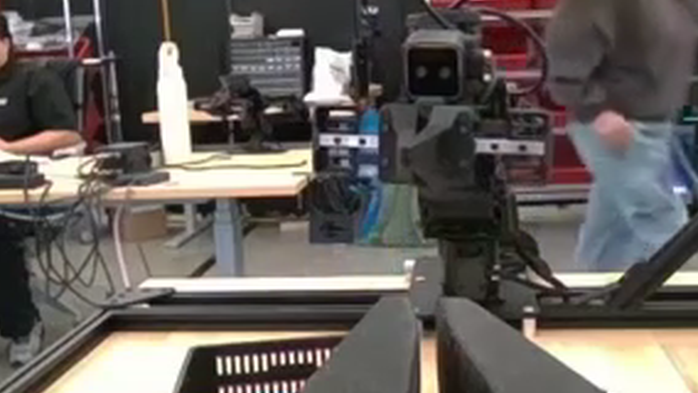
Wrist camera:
The spot at pixel (672, 246) to the spot at pixel (190, 151), how far? Answer in cm. Answer in a sentence.
Answer: Taking depth into account, the spot at pixel (672, 246) and the spot at pixel (190, 151) are 179.5 centimeters apart.
is the camera less than 90 centimeters away from the spot at pixel (20, 374)
Reply YES or NO.
Answer: YES.
Check whether the spot at pixel (672, 246) lies at a greater depth than the spot at pixel (170, 114). Reply YES or NO.
Answer: NO.
how far is it the spot at pixel (404, 165) to the spot at pixel (20, 374)
Answer in cm. Answer in a sentence.
Answer: The 3D distance between the spot at pixel (404, 165) and the spot at pixel (20, 374) comes to 38.0 centimeters.
In this picture, how far from the camera is the spot at pixel (104, 330)? Answer in cm. Answer in a sentence.
Answer: In camera coordinates, the spot at pixel (104, 330) has a depth of 79.8 centimeters.
